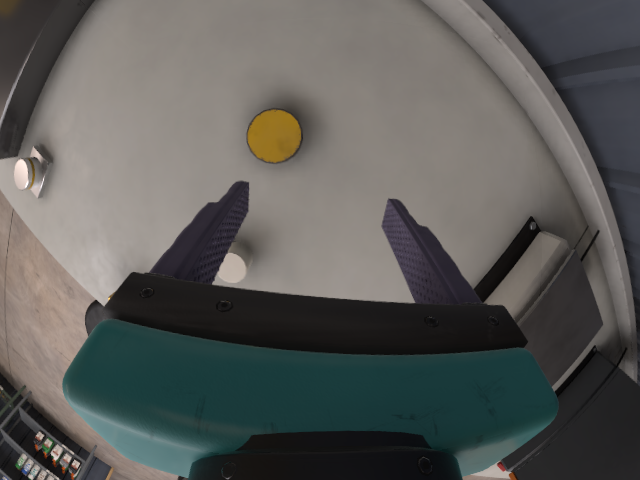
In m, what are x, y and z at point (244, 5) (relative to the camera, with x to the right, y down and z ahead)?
(-0.096, -0.298, 0.263)

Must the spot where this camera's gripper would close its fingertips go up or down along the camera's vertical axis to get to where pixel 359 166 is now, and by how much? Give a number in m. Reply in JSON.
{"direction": "up", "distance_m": 0.062}

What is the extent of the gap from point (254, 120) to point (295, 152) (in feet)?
0.194

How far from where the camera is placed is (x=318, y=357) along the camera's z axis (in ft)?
0.198

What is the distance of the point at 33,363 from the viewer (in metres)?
1.521

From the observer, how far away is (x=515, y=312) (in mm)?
323

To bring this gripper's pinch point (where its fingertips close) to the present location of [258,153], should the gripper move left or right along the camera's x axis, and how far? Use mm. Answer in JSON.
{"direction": "left", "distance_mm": 66}

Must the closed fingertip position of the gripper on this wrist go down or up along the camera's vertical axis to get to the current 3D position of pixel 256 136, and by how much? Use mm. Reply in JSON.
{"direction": "up", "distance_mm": 88}

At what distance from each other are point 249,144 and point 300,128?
59mm

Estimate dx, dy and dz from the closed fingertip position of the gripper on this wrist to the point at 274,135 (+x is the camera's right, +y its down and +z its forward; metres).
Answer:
(-0.048, -0.088, 0.087)

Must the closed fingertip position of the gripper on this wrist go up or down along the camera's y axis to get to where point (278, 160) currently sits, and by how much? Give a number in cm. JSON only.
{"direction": "up", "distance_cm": 6.1}

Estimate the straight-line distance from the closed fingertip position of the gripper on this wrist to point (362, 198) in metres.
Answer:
0.149

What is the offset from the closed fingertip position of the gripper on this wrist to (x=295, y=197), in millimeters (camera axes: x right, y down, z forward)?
(-28, -25, 133)

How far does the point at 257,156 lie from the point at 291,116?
5.8 cm

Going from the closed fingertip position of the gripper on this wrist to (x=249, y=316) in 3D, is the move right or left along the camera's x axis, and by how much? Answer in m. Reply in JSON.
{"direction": "left", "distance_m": 0.016}

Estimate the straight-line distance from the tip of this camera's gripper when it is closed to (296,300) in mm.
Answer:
136

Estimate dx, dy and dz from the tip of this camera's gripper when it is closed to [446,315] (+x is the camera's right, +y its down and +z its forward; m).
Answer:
(0.040, 0.050, -0.128)

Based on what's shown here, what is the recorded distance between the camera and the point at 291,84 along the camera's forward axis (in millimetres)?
300

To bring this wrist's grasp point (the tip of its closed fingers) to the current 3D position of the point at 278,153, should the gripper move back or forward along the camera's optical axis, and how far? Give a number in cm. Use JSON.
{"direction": "forward", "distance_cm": 9.3}

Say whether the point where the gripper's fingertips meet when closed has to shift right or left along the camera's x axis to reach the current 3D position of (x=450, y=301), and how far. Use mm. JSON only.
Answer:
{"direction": "right", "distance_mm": 54}
